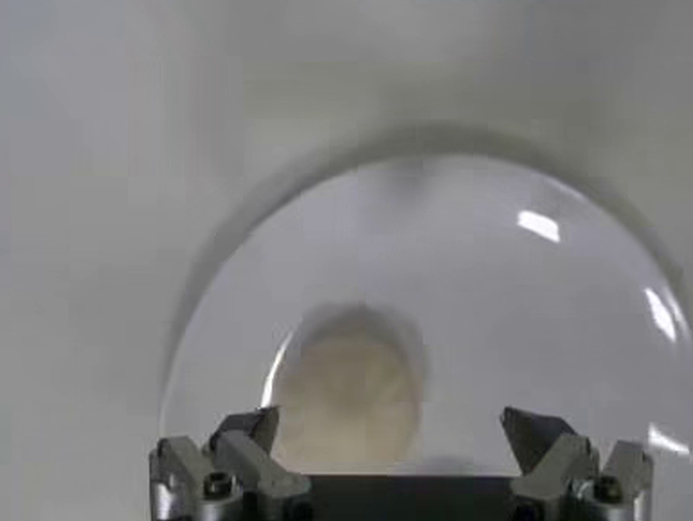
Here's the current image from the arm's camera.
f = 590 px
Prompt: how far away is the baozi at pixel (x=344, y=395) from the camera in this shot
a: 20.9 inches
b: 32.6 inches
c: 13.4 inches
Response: c

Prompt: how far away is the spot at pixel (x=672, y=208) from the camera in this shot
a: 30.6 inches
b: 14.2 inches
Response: b

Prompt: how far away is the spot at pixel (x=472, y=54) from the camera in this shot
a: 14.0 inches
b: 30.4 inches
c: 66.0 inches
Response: a

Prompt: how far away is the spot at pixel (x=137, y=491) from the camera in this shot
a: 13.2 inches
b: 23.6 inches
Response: a

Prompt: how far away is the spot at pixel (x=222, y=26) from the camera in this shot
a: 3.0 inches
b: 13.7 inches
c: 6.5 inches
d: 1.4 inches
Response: b

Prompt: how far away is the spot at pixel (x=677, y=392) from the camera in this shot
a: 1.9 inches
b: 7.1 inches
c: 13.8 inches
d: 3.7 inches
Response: c

